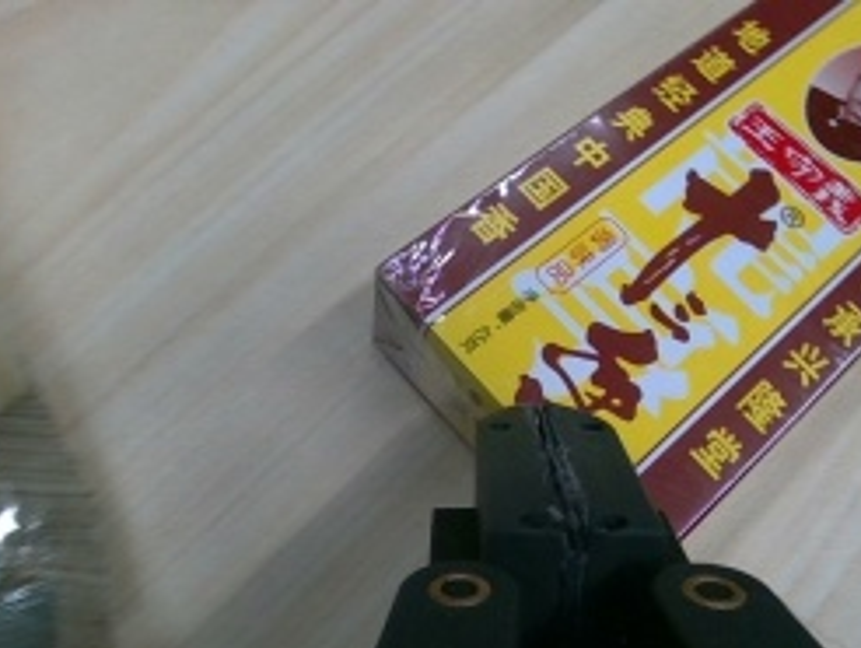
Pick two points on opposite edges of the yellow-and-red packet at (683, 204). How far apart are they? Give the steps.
Real size ~ 5.9 cm
Edge pixels: (593, 117), (847, 363)
Size in the image = sqrt((847 - 593)**2 + (363 - 117)**2) = 354 px
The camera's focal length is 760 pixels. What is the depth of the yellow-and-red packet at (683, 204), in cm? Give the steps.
Depth = focal length * real size / size in the image = 760 * 5.9 / 354 = 12.7 cm
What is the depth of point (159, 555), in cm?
12.1
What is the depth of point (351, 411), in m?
0.132
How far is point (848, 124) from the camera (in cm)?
13.7
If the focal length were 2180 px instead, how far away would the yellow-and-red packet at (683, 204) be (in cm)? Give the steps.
Depth = focal length * real size / size in the image = 2180 * 5.9 / 354 = 36.3 cm
